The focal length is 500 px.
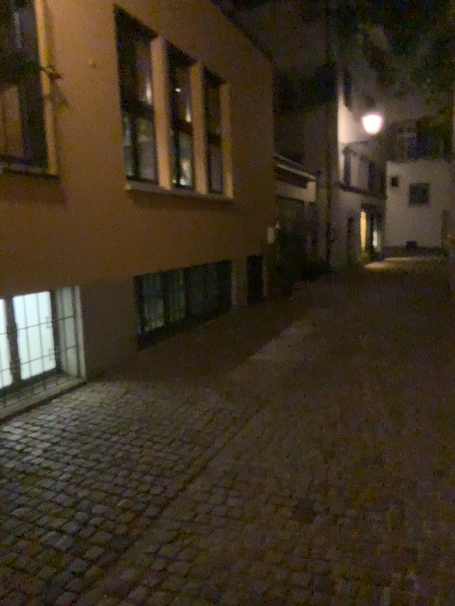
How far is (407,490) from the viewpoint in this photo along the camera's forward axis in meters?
2.88

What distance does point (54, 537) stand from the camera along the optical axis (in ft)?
8.57

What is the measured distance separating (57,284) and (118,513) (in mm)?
2610

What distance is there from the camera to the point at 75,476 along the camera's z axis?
324 cm

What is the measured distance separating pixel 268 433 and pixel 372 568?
63.8 inches

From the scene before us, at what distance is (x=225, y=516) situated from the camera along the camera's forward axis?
8.97ft

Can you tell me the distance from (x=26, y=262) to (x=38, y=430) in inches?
58.3

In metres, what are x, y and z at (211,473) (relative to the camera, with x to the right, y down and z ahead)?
(-0.10, 1.15, 3.22)

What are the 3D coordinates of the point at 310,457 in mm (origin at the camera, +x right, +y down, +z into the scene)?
(573, 1096, 3379)

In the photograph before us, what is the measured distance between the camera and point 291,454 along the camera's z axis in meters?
3.43

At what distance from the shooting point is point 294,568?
228 centimetres

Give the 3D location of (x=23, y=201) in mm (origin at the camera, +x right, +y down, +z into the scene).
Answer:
(-1778, -835, 4344)

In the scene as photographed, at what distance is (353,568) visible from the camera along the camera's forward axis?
2.25m

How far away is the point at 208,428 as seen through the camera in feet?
12.9

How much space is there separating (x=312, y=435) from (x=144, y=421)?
1.38 meters

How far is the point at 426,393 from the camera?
4.45m
